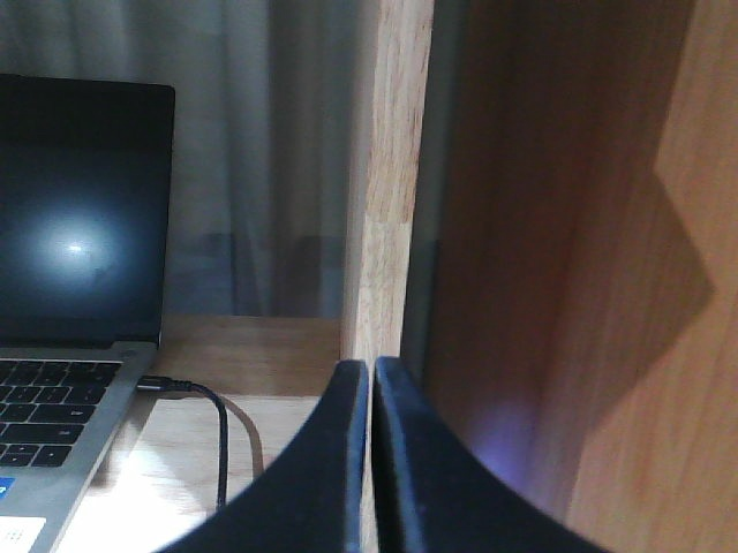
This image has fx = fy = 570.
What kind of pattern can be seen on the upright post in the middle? The post has a light wood-grain pattern with fine darker streaks.
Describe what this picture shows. An open laptop with a cable plugged into its side sits on a wooden surface beside an upright wooden post and a brown panel, with dark gripper fingers at the bottom of the view.
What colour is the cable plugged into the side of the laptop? The cable is black.
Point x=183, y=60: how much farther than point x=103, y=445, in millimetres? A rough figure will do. 194 mm
